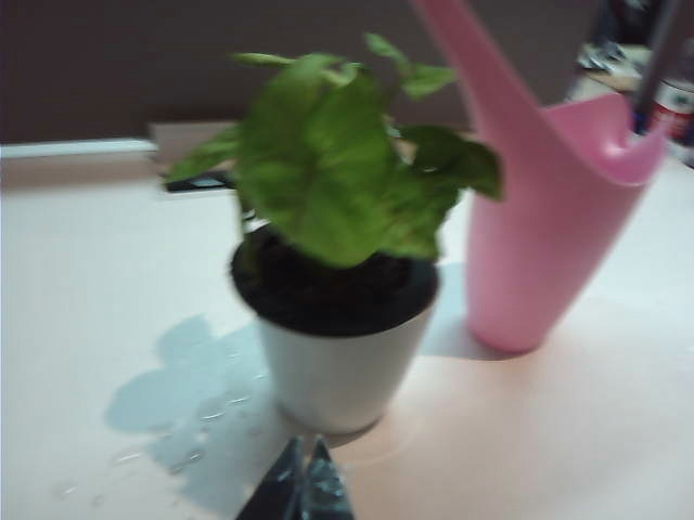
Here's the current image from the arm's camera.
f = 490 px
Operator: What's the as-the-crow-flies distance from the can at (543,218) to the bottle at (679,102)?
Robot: about 79.5 cm
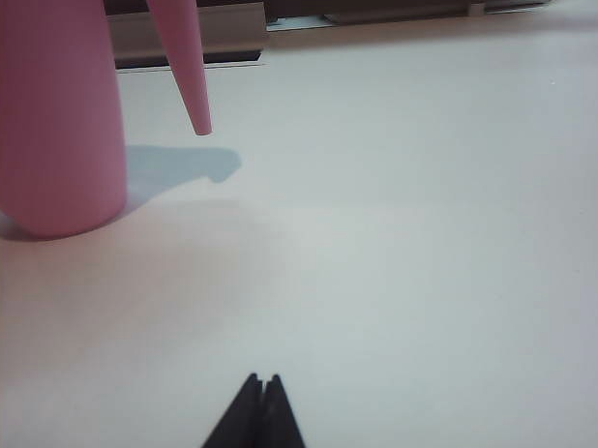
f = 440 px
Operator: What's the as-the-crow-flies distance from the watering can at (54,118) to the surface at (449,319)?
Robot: about 26.8 cm
